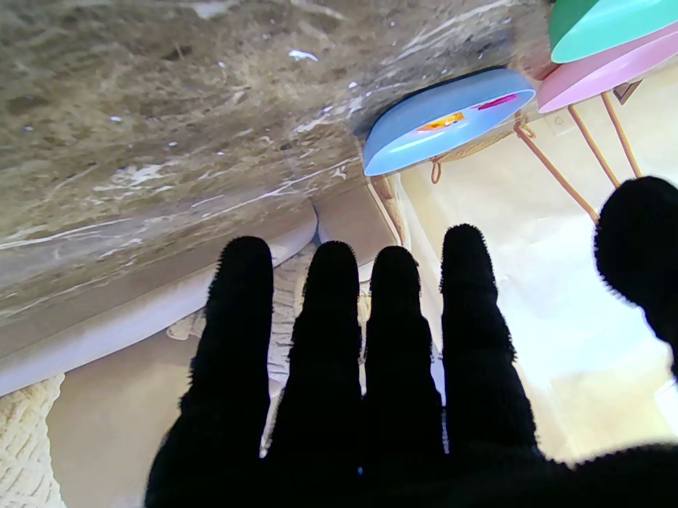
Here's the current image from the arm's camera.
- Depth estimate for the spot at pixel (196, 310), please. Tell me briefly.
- Relative to the camera, the spot at pixel (196, 310) sits at a depth of 0.550 meters.
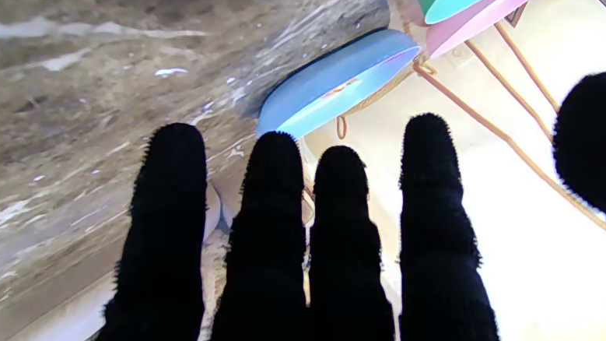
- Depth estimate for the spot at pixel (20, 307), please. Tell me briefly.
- Relative to the camera, the spot at pixel (20, 307) sits at a depth of 0.504 meters.
